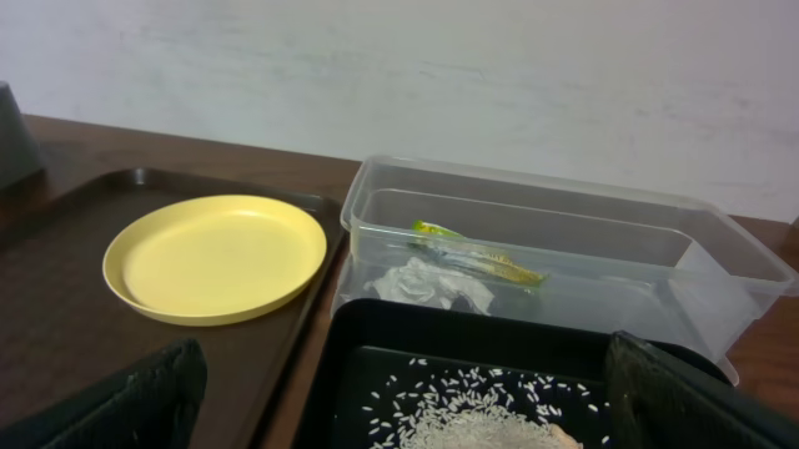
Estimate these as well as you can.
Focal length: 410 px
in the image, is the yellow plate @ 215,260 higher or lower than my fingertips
In the image, the yellow plate @ 215,260 appears higher than the fingertips.
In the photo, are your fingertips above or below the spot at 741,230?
In the photo, the fingertips are below the spot at 741,230.
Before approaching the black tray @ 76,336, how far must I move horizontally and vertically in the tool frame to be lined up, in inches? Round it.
Aligning the claw with the black tray @ 76,336 in the gripper's own frame takes 9 in to the left and 5 in down.
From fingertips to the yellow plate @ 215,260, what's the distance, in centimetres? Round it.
The gap is 33 cm.
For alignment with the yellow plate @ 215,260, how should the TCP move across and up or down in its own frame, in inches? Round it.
Go 7 in to the left and 5 in down.
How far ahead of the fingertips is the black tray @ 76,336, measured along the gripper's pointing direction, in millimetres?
156 mm in the pointing direction.
